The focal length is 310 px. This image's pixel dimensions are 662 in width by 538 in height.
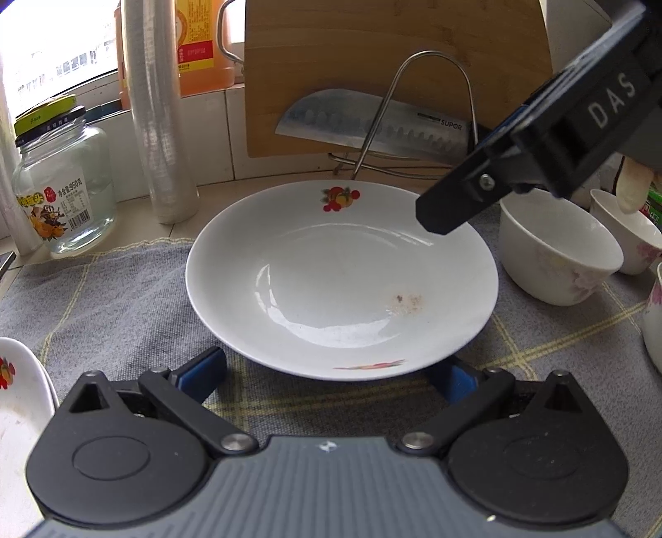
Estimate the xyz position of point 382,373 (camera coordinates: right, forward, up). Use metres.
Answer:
(0.021, 0.112, -0.036)

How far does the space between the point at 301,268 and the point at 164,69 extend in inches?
7.92

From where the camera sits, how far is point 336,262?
210 mm

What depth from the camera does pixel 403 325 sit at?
165 millimetres

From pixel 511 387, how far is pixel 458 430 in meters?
0.035

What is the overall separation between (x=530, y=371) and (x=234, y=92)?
13.90 inches

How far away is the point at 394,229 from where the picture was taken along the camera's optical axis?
231 mm

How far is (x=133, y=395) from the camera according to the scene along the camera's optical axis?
0.084 metres

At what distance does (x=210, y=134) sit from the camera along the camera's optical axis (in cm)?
29.5

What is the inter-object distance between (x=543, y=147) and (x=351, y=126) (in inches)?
8.43

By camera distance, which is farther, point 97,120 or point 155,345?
point 97,120

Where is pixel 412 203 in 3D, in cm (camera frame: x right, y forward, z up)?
(6.6, 23.0, 5.8)

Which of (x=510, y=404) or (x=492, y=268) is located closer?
(x=510, y=404)

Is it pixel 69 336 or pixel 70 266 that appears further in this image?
pixel 70 266

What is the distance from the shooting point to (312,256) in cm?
21.5

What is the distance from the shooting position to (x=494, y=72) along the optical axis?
234 mm

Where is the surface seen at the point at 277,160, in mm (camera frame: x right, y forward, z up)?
(-58, 333, 135)

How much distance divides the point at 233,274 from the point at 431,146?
20.2 cm

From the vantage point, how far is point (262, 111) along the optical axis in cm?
22.2

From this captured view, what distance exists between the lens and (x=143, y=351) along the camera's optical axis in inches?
5.82

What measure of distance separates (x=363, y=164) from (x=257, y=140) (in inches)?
3.68

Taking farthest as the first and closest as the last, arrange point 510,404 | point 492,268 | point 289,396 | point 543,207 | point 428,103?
1. point 428,103
2. point 543,207
3. point 492,268
4. point 289,396
5. point 510,404

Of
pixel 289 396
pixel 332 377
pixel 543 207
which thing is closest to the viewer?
pixel 332 377
